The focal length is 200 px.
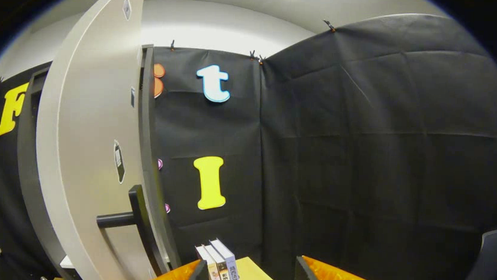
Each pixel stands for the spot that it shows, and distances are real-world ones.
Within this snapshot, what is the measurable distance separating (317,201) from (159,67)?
109.7 cm

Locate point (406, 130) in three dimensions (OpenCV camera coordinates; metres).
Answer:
(0.528, -0.073, 0.511)

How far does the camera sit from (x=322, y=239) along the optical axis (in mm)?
745

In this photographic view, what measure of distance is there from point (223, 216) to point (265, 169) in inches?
14.84

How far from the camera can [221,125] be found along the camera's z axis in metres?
1.019

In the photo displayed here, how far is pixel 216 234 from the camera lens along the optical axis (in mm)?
925

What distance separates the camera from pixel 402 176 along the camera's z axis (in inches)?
20.08

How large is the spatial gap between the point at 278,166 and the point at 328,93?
49.2cm

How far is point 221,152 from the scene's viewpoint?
39.38 inches

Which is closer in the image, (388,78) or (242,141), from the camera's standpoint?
(388,78)

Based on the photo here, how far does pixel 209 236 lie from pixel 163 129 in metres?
0.677

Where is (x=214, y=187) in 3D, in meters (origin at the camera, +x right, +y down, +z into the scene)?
(-0.173, 0.269, 0.963)

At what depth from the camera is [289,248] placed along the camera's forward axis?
0.897 m

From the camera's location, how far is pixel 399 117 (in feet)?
1.738

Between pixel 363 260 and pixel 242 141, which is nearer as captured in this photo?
pixel 363 260

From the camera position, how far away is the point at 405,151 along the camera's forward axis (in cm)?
51.0

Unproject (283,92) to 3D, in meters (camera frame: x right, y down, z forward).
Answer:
(0.179, -0.291, 1.001)

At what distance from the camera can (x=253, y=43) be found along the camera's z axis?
1.223 m

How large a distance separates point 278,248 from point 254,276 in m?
0.324

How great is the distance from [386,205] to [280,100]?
0.749m

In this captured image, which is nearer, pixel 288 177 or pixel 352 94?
pixel 352 94
